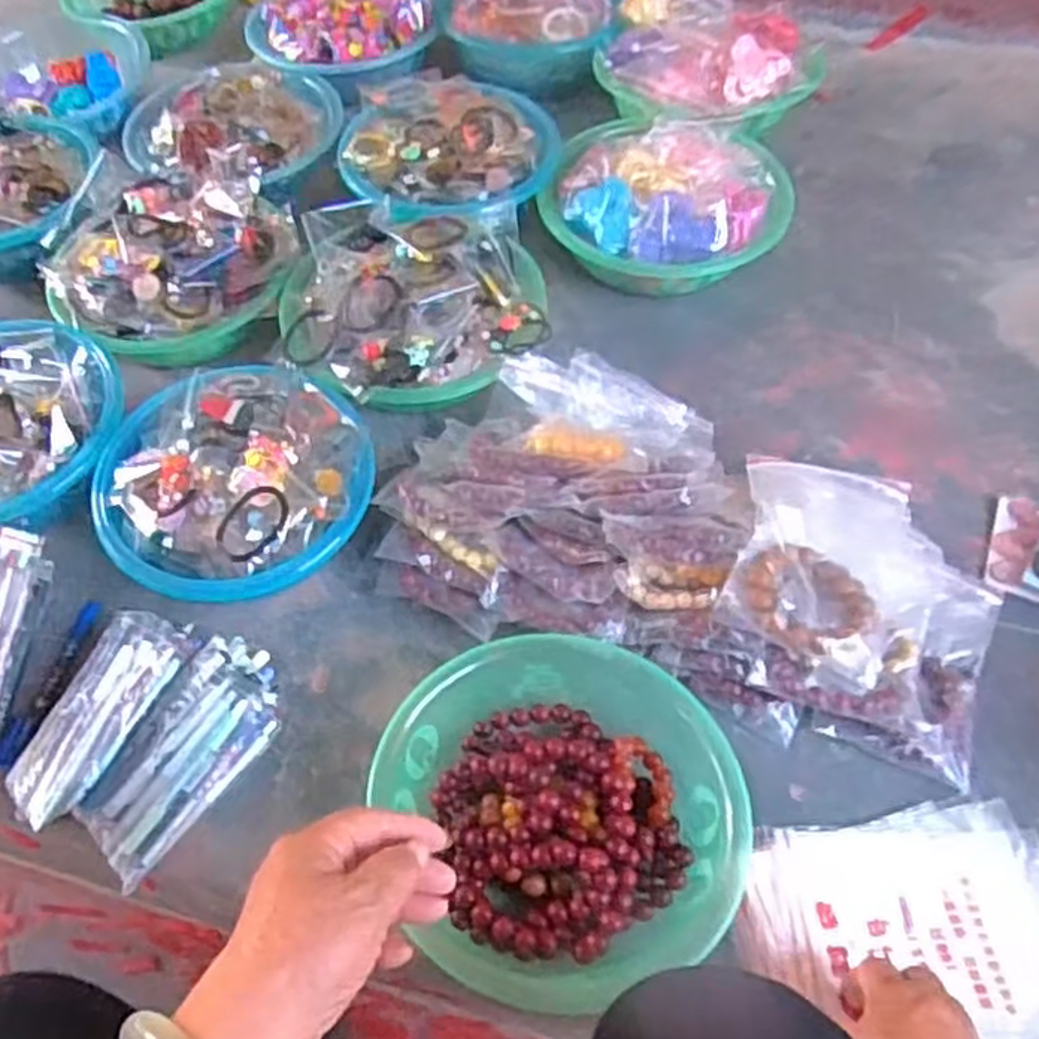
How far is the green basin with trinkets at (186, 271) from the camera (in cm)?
89.9
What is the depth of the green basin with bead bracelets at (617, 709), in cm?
62.3
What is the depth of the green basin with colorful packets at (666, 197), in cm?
91.2
